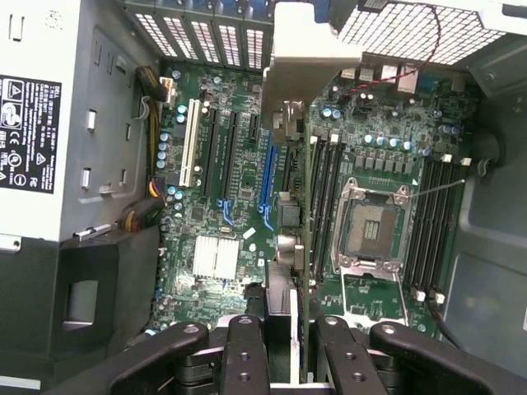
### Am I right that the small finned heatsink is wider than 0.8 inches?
yes

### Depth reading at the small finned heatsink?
13.1 inches

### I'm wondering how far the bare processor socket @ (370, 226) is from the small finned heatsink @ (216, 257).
6.4 inches

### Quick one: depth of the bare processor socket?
13.4 inches

